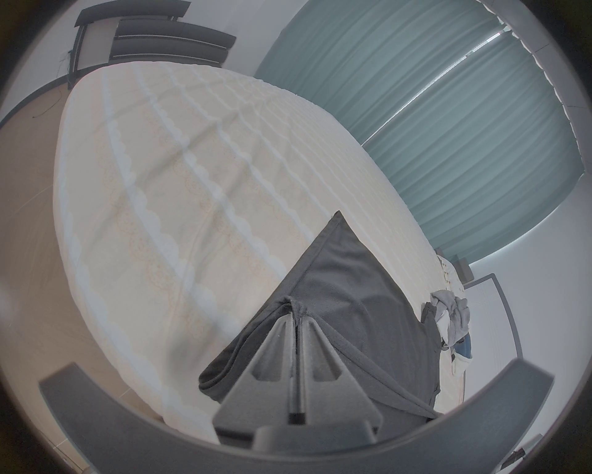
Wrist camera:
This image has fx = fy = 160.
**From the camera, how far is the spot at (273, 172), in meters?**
0.246 m

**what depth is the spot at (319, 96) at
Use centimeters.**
128.3 cm

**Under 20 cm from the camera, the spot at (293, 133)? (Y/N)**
N

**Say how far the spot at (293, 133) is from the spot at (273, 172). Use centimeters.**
21.6 cm

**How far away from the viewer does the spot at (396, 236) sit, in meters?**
0.491 m

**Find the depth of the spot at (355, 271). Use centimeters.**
24.5 cm

